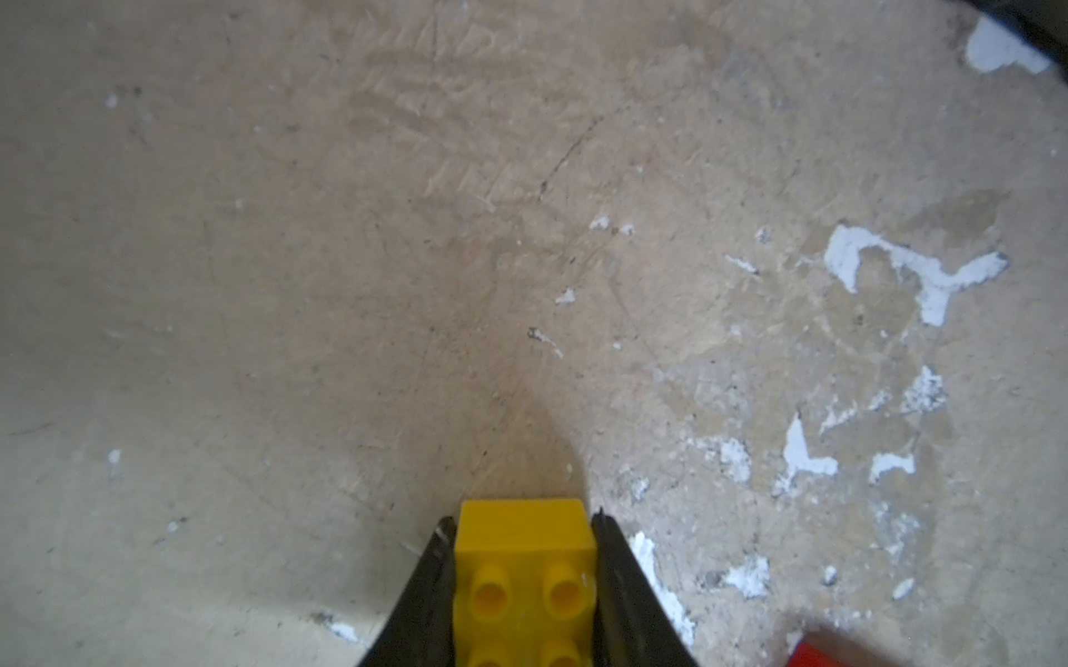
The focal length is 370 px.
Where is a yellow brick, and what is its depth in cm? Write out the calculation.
Pixel: (524, 601)
Edges: (456, 583), (595, 583)
Apparent size = 595 - 456 = 139 px
True size: about 2.8 cm
Distance from the camera = focal length * true size / apparent size = 370 * 2.8 / 139 = 7.5 cm
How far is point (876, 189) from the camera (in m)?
0.106
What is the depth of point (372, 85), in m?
0.088
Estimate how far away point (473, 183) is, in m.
0.093
